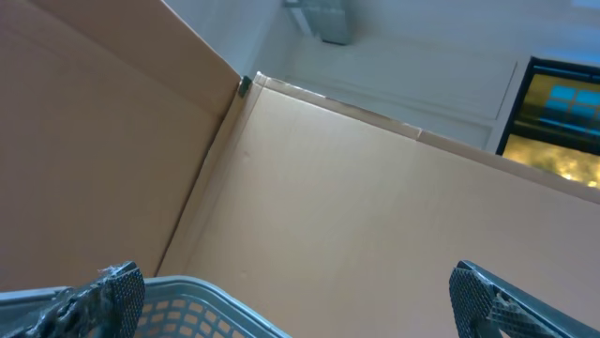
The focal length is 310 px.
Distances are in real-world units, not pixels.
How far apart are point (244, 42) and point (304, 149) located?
2015 mm

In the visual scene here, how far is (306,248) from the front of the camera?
0.807m

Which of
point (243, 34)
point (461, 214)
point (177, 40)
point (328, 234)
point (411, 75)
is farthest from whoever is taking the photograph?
point (243, 34)

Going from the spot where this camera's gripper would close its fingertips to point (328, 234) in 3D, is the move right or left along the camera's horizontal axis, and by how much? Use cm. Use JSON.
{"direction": "right", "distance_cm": 7.4}

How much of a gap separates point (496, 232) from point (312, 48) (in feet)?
7.874

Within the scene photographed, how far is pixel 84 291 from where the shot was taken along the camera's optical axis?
72 mm

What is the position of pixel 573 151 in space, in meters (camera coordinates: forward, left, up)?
(1.872, -1.698, 0.113)

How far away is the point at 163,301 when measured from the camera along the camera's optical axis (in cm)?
54.8

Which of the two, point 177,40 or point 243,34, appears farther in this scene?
point 243,34

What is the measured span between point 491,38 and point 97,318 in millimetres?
2553

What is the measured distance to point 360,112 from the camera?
0.832 m

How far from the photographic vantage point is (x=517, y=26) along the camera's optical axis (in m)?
1.880

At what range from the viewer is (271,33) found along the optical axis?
8.457 feet

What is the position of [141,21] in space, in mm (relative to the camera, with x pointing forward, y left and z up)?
(577, 306, 285)

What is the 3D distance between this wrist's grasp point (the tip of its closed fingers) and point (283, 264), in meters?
0.756

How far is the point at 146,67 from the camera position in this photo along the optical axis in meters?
0.620

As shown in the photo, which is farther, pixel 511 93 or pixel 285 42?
pixel 285 42

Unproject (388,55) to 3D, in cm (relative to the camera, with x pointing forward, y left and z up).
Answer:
(243.5, -70.7, 91.4)

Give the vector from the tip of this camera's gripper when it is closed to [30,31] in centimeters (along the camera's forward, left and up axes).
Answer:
(35.0, 39.8, 23.8)

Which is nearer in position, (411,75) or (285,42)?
(411,75)

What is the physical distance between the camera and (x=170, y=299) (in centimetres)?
56.2

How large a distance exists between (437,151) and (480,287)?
74.1 centimetres

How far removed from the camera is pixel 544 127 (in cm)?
196.3

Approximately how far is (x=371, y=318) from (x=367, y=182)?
1.092 ft

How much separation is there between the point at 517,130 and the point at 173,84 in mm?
2197

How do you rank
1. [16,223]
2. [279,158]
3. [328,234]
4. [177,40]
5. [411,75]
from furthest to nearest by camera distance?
[411,75], [279,158], [328,234], [177,40], [16,223]

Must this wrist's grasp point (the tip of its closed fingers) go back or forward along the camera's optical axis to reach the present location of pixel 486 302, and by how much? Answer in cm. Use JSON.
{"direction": "back", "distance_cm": 1.9}
